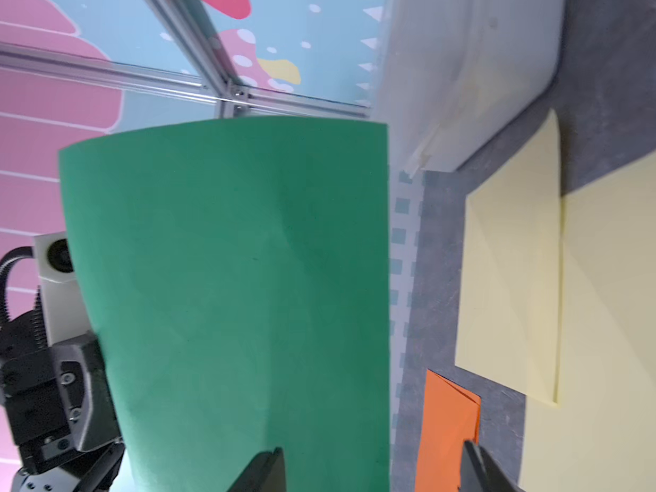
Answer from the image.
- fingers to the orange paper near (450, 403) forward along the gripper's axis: 248 mm
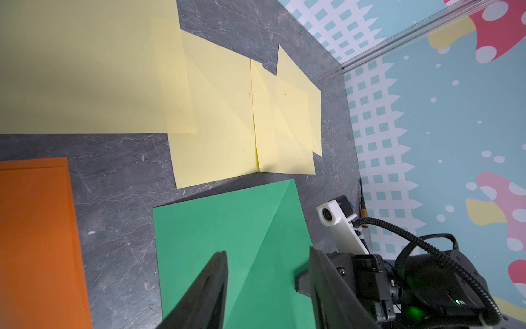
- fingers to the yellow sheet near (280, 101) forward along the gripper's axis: 324 mm
